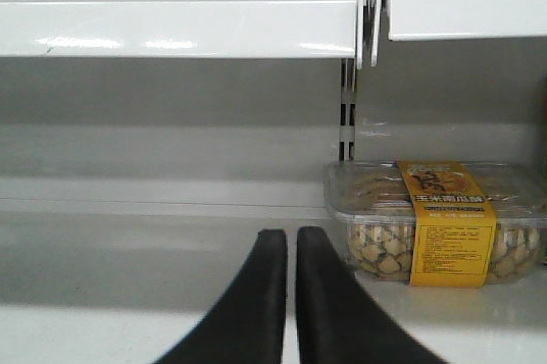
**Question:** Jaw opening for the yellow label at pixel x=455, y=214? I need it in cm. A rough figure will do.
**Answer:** 7 cm

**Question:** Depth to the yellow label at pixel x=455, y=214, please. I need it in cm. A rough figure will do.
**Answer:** 47 cm

